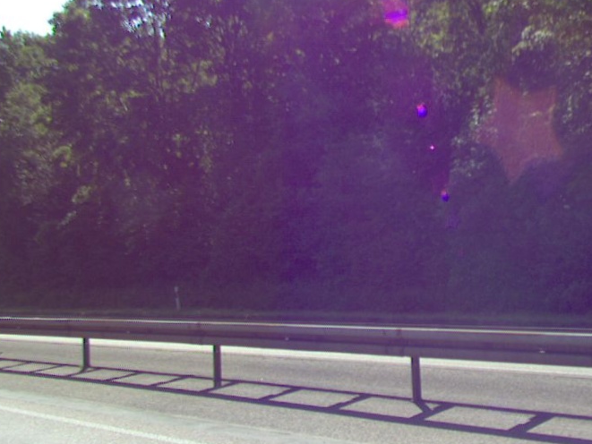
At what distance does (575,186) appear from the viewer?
84.7 feet

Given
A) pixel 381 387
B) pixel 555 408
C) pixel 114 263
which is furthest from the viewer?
pixel 114 263

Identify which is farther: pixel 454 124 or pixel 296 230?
pixel 296 230

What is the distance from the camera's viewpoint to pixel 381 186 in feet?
107

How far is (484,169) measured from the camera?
28.2m

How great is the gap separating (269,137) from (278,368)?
30.7m

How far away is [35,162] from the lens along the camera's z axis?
57789 mm

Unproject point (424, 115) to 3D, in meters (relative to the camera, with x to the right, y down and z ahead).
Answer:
(5.02, -4.03, 34.45)

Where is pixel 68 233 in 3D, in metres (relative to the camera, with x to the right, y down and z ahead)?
(-12.19, 0.67, 52.33)

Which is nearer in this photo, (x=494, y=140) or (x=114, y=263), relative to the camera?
(x=494, y=140)

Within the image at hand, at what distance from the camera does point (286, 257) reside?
125ft

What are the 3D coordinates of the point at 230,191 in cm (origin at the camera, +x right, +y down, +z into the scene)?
(-293, -138, 4388)

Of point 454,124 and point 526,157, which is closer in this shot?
point 526,157

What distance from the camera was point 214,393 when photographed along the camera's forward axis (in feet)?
40.0

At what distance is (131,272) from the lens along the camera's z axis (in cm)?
4888

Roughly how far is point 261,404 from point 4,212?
50.2 m

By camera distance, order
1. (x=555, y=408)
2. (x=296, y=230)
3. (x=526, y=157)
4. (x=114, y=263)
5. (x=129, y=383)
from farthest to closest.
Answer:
(x=114, y=263)
(x=296, y=230)
(x=526, y=157)
(x=129, y=383)
(x=555, y=408)

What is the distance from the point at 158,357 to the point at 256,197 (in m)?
24.4

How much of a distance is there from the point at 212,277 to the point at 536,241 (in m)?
19.0

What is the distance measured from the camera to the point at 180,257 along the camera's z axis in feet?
145

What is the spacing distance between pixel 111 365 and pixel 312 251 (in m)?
20.3

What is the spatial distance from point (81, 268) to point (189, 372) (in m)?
39.1

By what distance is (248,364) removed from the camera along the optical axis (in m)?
14.6
